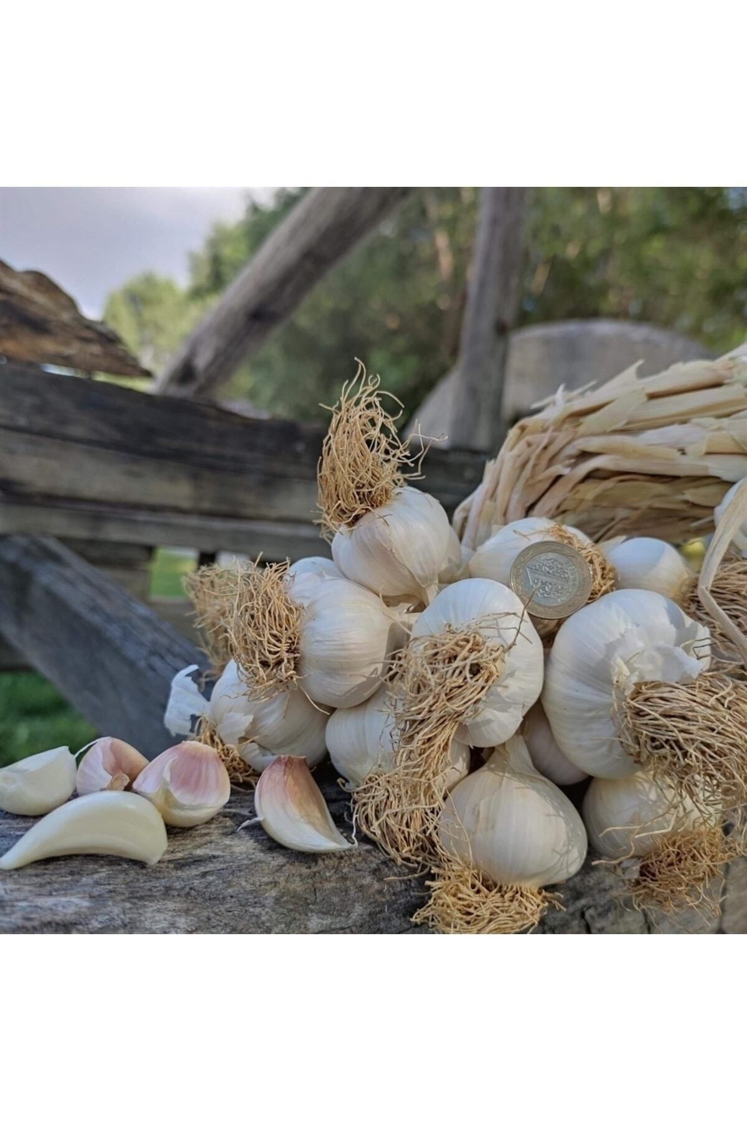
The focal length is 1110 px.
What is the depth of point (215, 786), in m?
0.354
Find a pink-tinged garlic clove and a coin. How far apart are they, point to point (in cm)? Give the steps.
Pink-tinged garlic clove: pixel (185, 784), depth: about 34.6 cm
Coin: pixel (551, 580), depth: about 35.6 cm
Offset in the image plane: about 13.1 cm
Depth offset = 35.6 - 34.6 = 1.0 cm
Distance = sqrt(offset in the image plane^2 + depth offset^2) = sqrt(13.1^2 + 1.0^2) = 13.1 cm
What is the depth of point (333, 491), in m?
0.363
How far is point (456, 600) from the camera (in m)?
0.342
